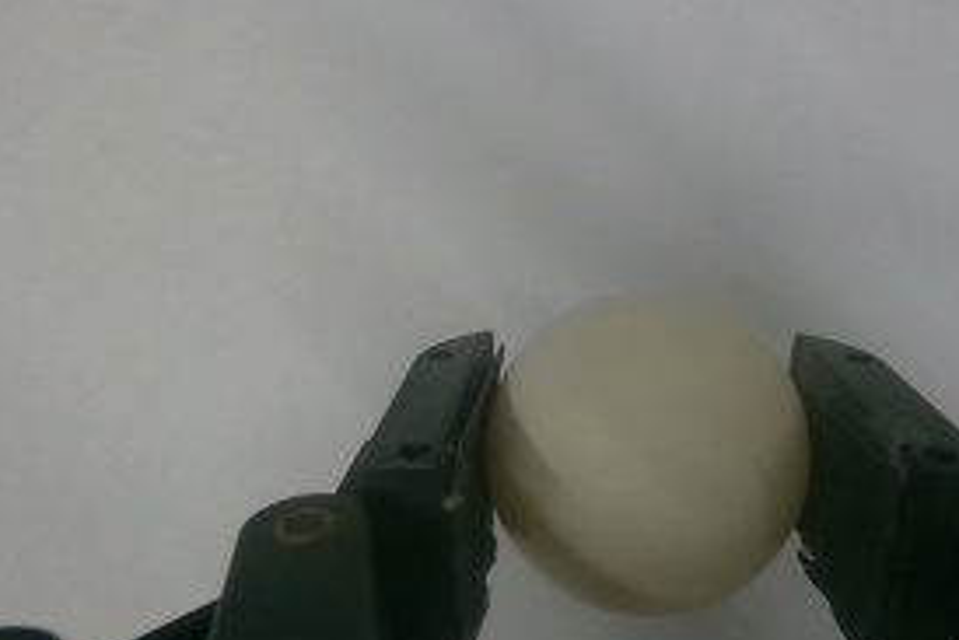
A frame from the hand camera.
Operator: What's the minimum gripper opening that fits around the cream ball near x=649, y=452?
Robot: Probably around 3.7 centimeters.
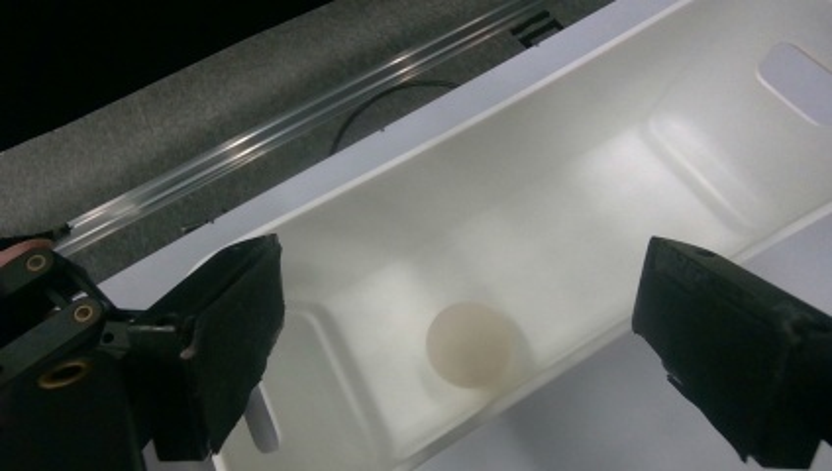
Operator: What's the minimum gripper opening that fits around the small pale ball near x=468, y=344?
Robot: Probably around 4.5 centimeters.
